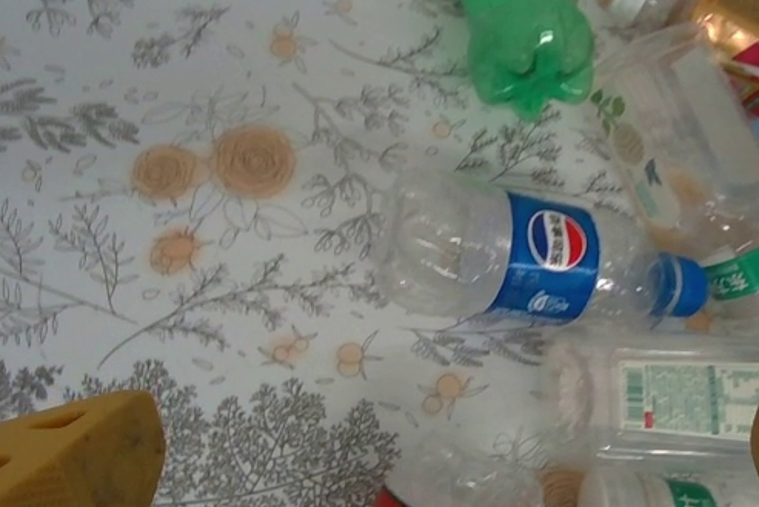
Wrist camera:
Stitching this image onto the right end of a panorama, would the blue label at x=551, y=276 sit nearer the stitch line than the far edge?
no
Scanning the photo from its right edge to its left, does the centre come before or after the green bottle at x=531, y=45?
after
